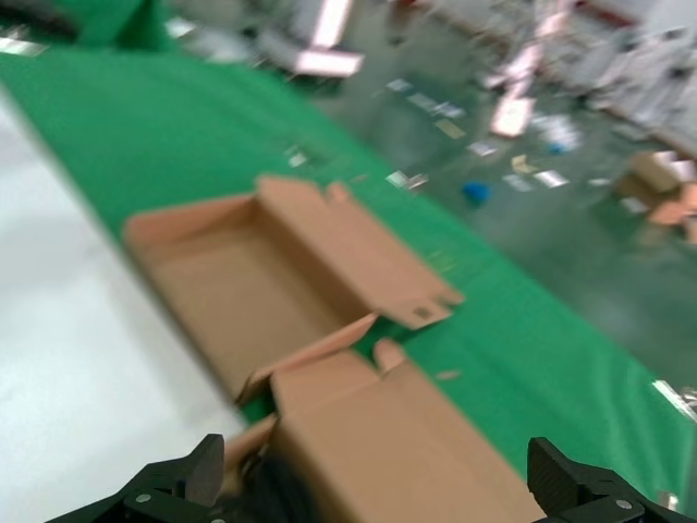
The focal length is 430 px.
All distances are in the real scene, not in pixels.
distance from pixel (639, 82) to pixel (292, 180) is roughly 6466 mm
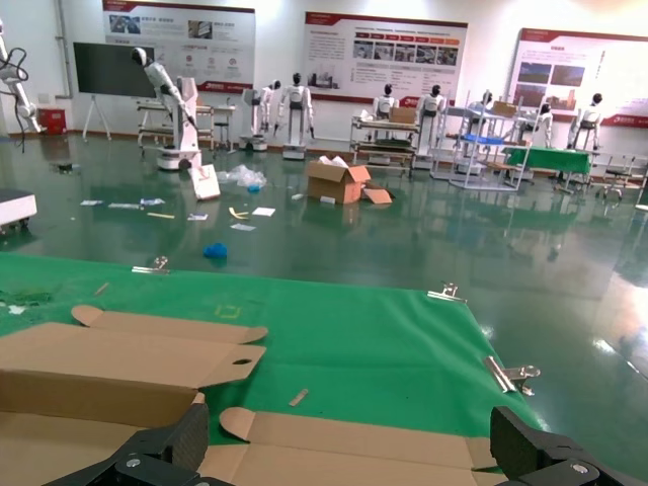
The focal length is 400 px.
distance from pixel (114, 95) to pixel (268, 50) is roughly 2628 mm
